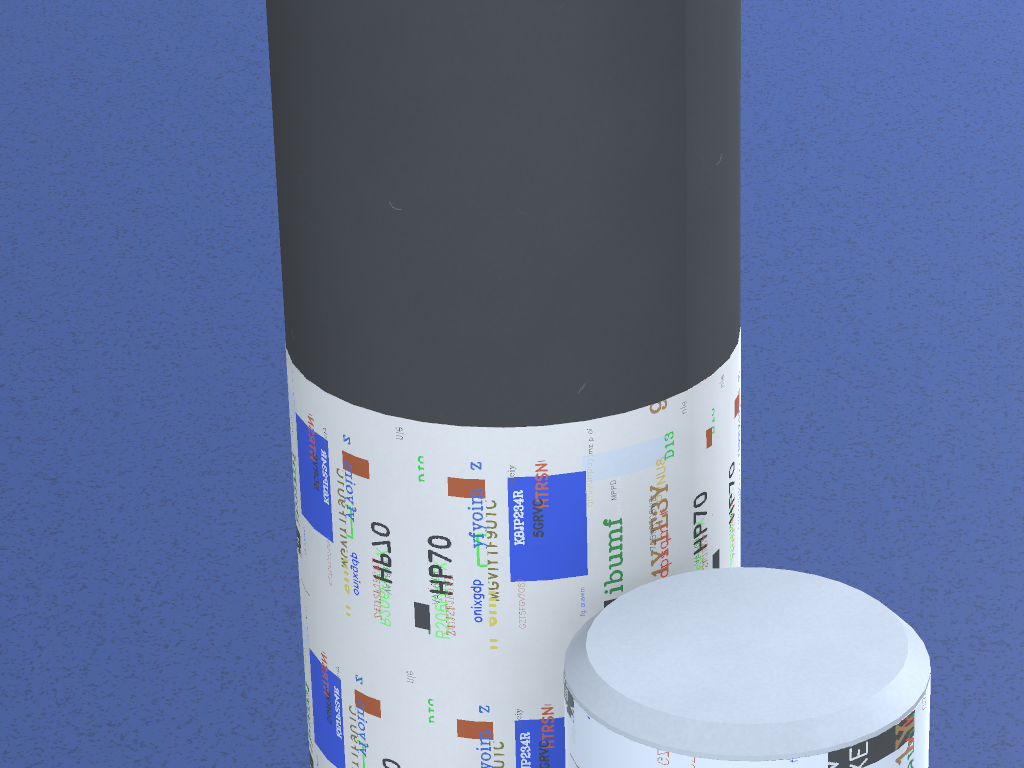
Who's closer to the camera, the spot at pixel (274, 262) or the spot at pixel (331, 665)?
(a) the spot at pixel (331, 665)
(b) the spot at pixel (274, 262)
Answer:
a
Estimate the true distance between the spot at pixel (284, 491) and the spot at pixel (443, 474).
(a) 32.5cm
(b) 68.8cm
Answer:
a
What's the length of the vector from the spot at pixel (274, 262) to the spot at pixel (331, 665)?
(a) 44.4cm
(b) 24.0cm
Answer:
a
Given the spot at pixel (443, 474) and the spot at pixel (284, 491), return the one farther from the camera.
(a) the spot at pixel (443, 474)
(b) the spot at pixel (284, 491)
Answer:
b
Which of the spot at pixel (752, 291) and the spot at pixel (622, 630) is at the greater distance from the camera?
(a) the spot at pixel (752, 291)
(b) the spot at pixel (622, 630)
Answer:
a
Quick check: how far is the spot at pixel (622, 630) from the spot at pixel (744, 519)?
(a) 17.9cm
(b) 53.3cm
(c) 10.4cm
(d) 30.9cm
Answer:
d
Depth to the spot at pixel (744, 519), please.
(a) 27.7cm
(b) 51.0cm
(c) 93.8cm
Answer:
c
